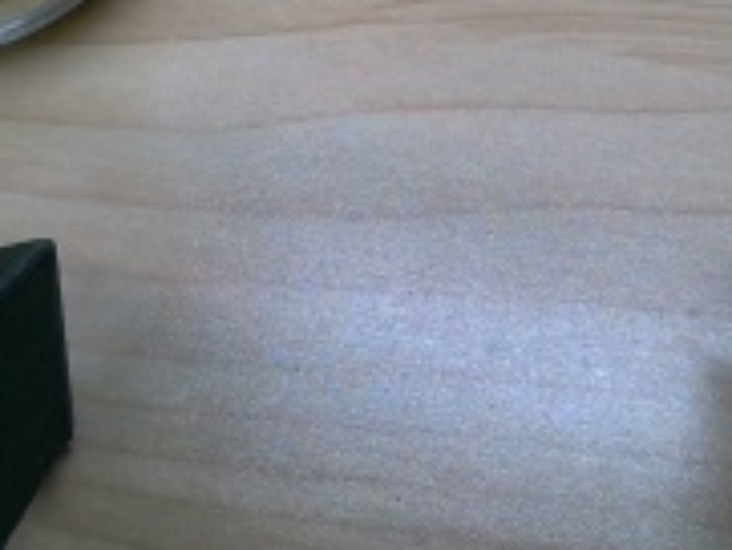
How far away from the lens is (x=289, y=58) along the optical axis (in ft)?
0.26

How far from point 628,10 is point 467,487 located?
49 millimetres

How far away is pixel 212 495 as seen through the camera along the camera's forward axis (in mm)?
63

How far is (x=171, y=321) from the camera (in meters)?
0.07

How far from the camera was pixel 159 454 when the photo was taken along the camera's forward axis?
0.06m

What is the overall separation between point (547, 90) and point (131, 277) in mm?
40

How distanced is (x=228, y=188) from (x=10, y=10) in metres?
0.02

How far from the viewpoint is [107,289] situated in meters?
0.07

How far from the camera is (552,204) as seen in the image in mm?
74

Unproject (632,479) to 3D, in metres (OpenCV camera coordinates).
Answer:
(0.019, 0.015, 0.064)

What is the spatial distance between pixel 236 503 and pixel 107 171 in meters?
0.03

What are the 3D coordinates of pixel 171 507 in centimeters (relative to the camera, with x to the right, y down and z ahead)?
(-1.4, 1.6, 6.3)

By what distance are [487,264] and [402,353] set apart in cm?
1.0

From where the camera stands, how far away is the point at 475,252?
0.07 m

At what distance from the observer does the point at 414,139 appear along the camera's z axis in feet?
0.25

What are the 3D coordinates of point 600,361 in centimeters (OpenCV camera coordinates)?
(1.8, 0.7, 6.8)

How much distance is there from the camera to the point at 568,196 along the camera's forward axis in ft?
0.24
